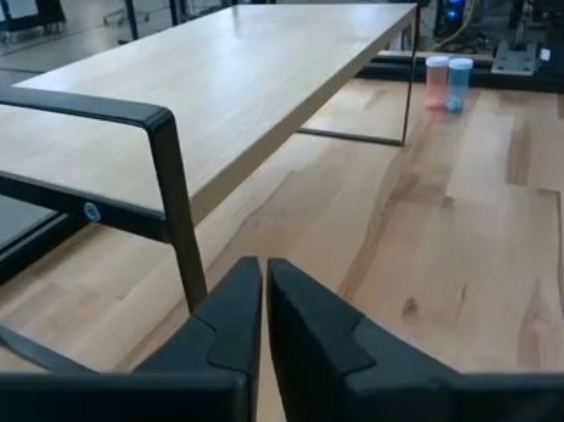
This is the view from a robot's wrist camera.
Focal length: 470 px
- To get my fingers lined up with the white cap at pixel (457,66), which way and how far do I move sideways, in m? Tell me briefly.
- About 0.215 m to the right.
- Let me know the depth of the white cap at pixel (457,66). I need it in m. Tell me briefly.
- The depth is 0.443 m.
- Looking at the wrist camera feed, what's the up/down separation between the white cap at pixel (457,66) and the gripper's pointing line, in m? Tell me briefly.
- Estimate: 0.020 m up.
